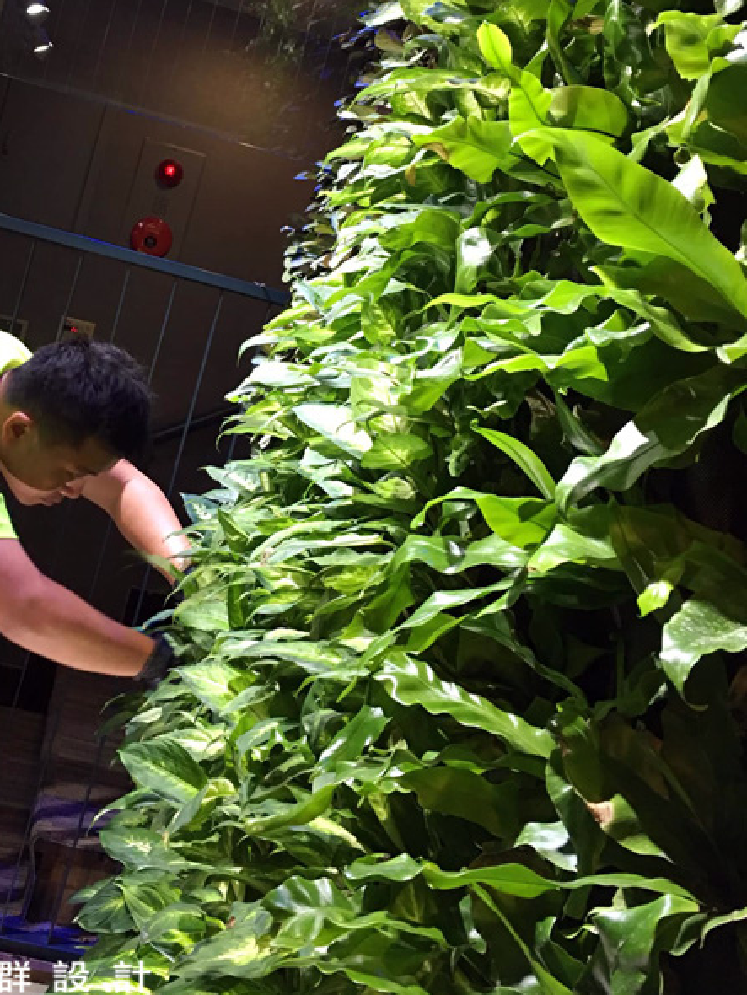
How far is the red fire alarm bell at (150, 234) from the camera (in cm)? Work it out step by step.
Edges: (129, 237), (172, 237)
Real size ≈ 15.0 cm
Apparent size = 172 − 129 = 43 px
Focal length ≈ 1150 px
Depth = focal length × real size / apparent size = 1150 × 15.0 / 43 = 401.2 cm
